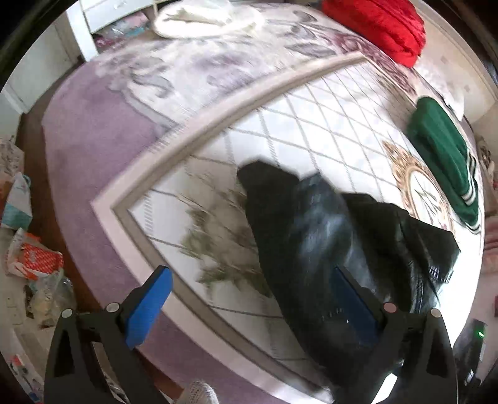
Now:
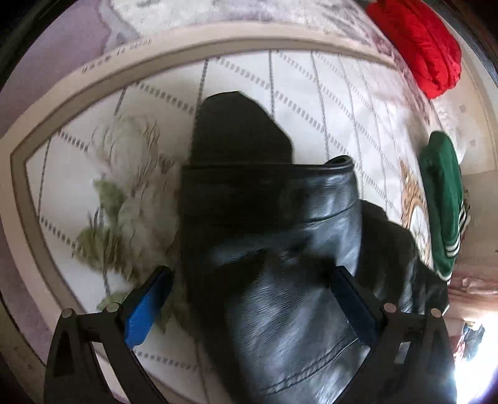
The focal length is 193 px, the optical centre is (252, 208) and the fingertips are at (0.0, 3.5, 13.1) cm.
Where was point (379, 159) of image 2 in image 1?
[360, 150]
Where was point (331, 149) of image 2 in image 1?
[318, 160]
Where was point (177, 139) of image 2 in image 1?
[226, 181]
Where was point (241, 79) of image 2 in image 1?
[248, 136]
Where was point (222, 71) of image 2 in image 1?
[235, 135]
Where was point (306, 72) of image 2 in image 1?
[285, 113]
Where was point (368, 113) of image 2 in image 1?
[342, 119]
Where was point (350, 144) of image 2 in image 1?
[332, 151]
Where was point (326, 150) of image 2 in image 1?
[314, 164]
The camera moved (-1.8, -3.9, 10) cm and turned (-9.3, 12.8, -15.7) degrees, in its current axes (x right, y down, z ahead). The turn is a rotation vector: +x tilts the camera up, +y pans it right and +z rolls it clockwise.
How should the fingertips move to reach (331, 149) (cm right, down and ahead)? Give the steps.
Same point in image 1: (318, 160)
Lens distortion: small
Corrected for the turn = (318, 160) rotated by (9.3, -12.8, 15.7) degrees = (289, 143)
Shift in x = 289 - 331 = -42 px
Pixels from centre = 289 - 252 = 37 px
Depth = (focal length · move right - pixels from centre · move ahead) / shift = (193 · (-1.8) - 37 · 10) / (-42) = (-347.4 - 370) / (-42) = -717.4 / (-42) = 17.1 cm
Right of the camera ≈ 7.6 cm
Down from the camera ≈ -5.8 cm
From the fingertips = (right, down, depth) - fingertips = (7.6, -5.8, 17.1) - (0.0, 3.5, 13.1) = (7.6, -9.3, 4.0) cm
Would closing now pinch that exact spot? no
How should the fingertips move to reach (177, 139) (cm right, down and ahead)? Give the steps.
Same point in image 1: (226, 181)
Lens distortion: too large to triangulate
Estimated depth ≈ 11.1 cm
Right of the camera ≈ -4.8 cm
Down from the camera ≈ -4.4 cm
From the fingertips = (right, down, depth) - fingertips = (-4.8, -4.4, 11.1) - (0.0, 3.5, 13.1) = (-4.8, -7.9, -2.0) cm
Would closing now pinch that exact spot? no
